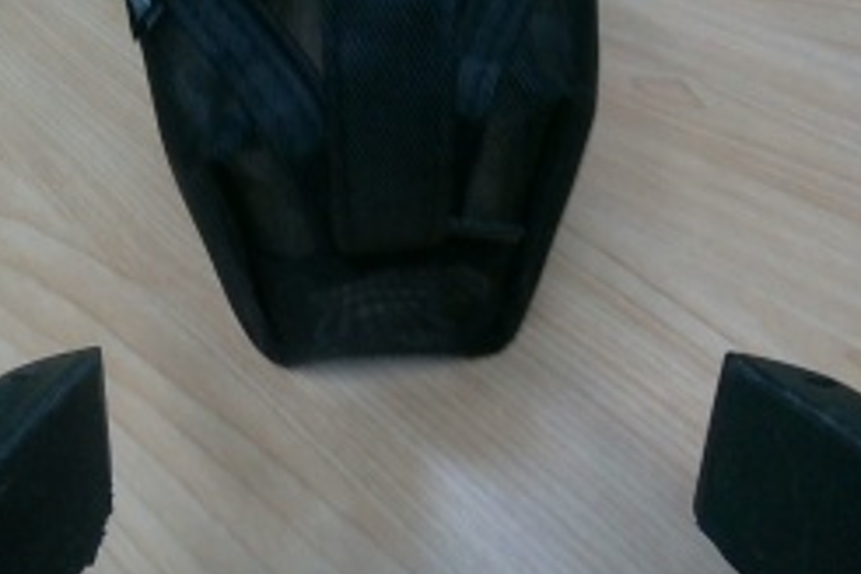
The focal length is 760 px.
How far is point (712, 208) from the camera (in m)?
0.19
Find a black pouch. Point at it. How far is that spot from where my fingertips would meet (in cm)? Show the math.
Where the fingertips would meet: at (388, 404), depth ≈ 11.2 cm
Black pouch: at (369, 152), depth ≈ 11.8 cm
Forward = object depth - fingertip depth = 11.8 - 11.2 = 0.6 cm
Right of the fingertips ≈ -0.2 cm
Down from the fingertips ≈ -3.9 cm
Total distance = √(forward² + right² + down²) = √(0.6² + (-0.2)² + (-3.9)²) = 4.0 cm
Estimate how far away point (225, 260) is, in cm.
14.5
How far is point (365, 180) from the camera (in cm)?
12.1
